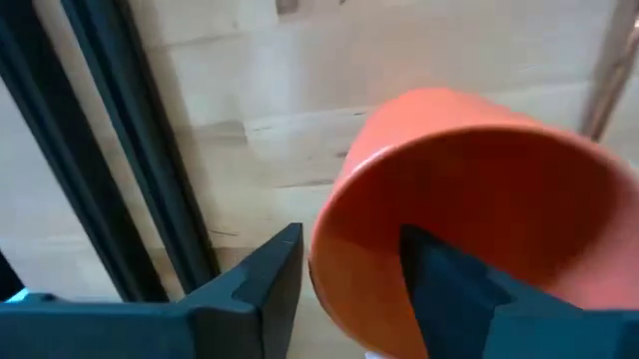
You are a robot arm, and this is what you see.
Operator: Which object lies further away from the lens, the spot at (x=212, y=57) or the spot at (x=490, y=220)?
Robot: the spot at (x=212, y=57)
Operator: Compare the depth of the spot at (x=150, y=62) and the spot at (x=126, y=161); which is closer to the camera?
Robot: the spot at (x=150, y=62)
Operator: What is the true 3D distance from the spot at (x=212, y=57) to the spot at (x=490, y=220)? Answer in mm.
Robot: 153 millimeters
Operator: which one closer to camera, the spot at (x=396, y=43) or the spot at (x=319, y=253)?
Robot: the spot at (x=319, y=253)
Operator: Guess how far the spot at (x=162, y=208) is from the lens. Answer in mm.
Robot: 206 millimeters
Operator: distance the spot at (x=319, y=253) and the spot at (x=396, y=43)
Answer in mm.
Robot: 112 millimeters
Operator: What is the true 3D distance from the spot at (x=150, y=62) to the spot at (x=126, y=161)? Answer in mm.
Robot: 68 millimeters
